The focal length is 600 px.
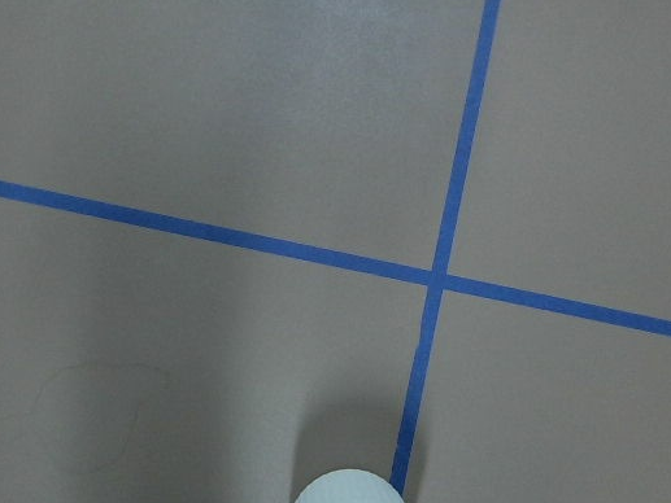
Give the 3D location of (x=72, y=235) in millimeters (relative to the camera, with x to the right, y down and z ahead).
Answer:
(-163, -10, 370)

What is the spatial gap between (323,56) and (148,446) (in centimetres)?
27.0

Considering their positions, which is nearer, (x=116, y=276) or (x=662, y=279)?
(x=116, y=276)

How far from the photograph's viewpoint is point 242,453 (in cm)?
37.5

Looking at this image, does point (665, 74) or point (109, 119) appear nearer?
point (109, 119)

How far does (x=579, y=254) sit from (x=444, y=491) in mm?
177

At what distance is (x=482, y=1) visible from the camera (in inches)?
15.59

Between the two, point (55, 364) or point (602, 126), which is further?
point (602, 126)

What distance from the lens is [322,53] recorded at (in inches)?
15.19

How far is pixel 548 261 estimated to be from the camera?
1.296 ft

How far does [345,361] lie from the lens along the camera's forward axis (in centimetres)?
38.2

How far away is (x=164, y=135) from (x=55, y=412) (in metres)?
0.184

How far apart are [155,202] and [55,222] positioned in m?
0.062

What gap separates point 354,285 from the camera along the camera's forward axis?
38.4cm

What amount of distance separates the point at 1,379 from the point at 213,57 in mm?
238

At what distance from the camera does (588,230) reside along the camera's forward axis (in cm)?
39.8

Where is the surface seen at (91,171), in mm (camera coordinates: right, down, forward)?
(-152, -50, 372)

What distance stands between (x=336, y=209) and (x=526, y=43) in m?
0.168

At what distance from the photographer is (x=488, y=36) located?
0.395m

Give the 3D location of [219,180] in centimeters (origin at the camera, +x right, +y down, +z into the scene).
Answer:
(-7.3, -4.5, 37.9)

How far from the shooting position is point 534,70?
0.398 meters
